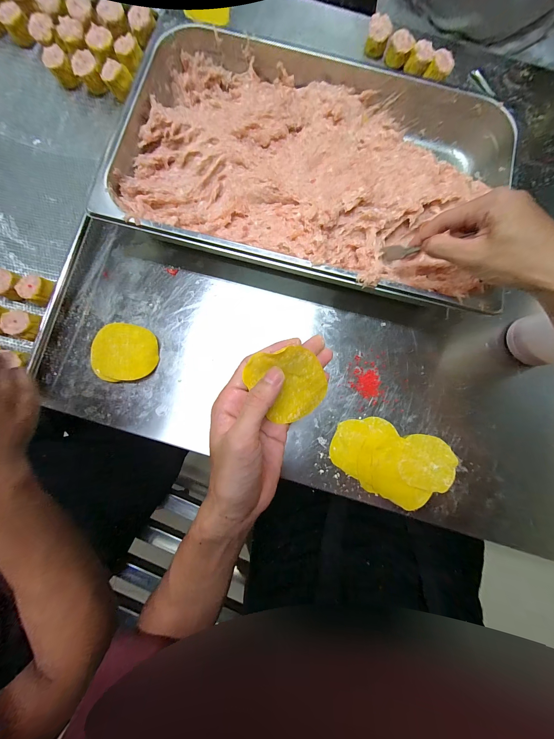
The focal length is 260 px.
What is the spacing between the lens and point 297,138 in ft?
1.215

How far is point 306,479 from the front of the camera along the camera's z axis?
0.343 m

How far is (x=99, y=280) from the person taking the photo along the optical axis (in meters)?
0.373

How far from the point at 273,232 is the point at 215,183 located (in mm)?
112

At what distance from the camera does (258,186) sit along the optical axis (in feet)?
1.129

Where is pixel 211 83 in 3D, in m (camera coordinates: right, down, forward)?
(-0.104, -0.454, 0.405)

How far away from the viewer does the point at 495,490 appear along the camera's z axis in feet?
1.163

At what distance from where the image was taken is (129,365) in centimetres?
34.4

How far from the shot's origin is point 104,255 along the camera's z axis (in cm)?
37.9

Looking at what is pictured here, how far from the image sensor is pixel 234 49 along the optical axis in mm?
371

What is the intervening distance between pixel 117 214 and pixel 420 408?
46.5 cm

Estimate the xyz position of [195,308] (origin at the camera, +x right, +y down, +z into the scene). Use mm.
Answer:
(-117, -87, 371)

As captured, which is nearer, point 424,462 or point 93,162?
point 424,462

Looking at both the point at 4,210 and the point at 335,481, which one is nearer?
the point at 335,481

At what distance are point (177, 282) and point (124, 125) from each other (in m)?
0.212

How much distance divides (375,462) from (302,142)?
0.456m

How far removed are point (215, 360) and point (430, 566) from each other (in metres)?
0.472

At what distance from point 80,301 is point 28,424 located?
0.203m

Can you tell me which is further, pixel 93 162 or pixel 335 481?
pixel 93 162

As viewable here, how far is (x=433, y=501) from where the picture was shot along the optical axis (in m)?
0.348

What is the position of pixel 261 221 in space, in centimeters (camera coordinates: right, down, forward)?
(-2.0, -19.7, 34.2)
